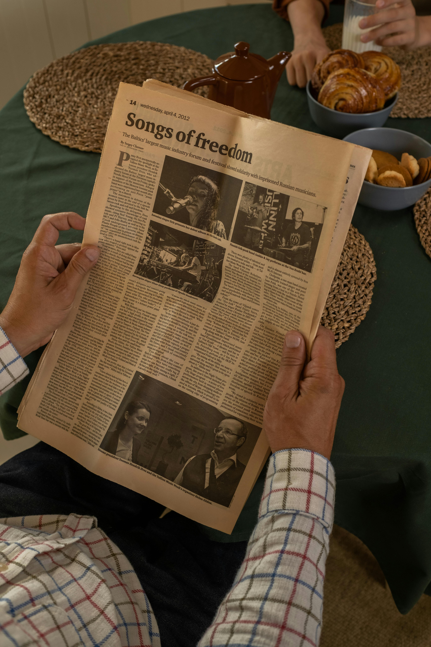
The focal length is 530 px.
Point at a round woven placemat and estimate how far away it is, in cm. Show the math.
Pixel: (96, 86)
Endpoints: (29, 116), (202, 54)
Size in pixels = sqrt((202 - 29)**2 + (116 - 54)**2) = 184 px
Real size ~ 36.8 cm
Distance from the camera = focal length * real size / size in pixels = 530 * 36.8 / 184 = 106.0 cm
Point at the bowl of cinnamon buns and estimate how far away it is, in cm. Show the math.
Pixel: (353, 90)
Endpoints: (310, 112), (399, 67)
Size in pixels = sqrt((399 - 310)**2 + (112 - 67)**2) = 100 px
Real size ~ 17.1 cm
Distance from the camera = focal length * real size / size in pixels = 530 * 17.1 / 100 = 90.6 cm
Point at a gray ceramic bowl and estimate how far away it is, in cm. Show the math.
Pixel: (345, 118)
Endpoints: (309, 113), (387, 118)
Size in pixels = sqrt((387 - 309)**2 + (118 - 113)**2) = 78 px
Real size ~ 13.5 cm
Distance from the camera = focal length * real size / size in pixels = 530 * 13.5 / 78 = 91.7 cm
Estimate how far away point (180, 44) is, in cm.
116.4
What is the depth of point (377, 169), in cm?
83.3
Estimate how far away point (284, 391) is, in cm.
66.3
